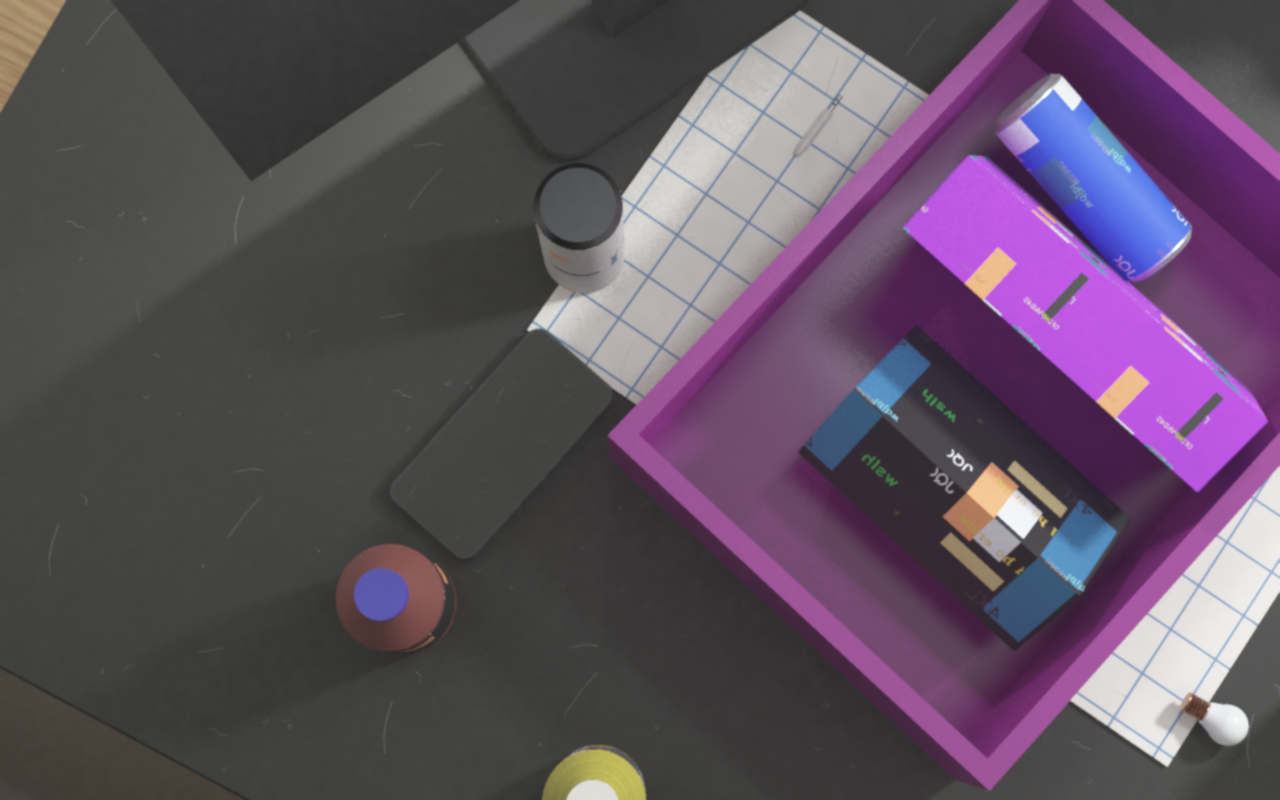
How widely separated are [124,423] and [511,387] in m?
0.254

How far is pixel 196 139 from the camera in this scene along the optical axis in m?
1.283

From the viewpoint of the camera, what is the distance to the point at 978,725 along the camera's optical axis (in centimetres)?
122.2

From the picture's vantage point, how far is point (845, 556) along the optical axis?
1.239 metres

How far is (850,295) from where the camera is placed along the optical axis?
1264 mm

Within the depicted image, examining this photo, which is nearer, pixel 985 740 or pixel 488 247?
pixel 985 740

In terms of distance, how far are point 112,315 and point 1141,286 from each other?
67.6 centimetres

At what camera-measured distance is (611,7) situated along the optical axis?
4.020 ft

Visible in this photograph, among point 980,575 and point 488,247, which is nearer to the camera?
point 980,575

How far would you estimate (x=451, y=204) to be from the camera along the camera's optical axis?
1.276m

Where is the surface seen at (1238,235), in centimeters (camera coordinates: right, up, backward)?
(39.2, 10.8, -126.2)

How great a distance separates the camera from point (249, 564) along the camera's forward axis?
48.88 inches

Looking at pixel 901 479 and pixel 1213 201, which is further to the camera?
pixel 1213 201

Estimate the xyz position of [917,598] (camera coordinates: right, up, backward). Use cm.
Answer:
(17.8, -12.7, -123.5)

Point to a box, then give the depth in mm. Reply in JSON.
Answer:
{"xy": [966, 488], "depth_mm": 1138}

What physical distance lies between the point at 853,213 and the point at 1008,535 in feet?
0.718

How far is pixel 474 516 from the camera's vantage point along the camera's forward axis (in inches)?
48.62

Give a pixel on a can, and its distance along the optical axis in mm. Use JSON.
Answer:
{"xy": [580, 226], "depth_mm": 1134}

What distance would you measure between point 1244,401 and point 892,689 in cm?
25.7
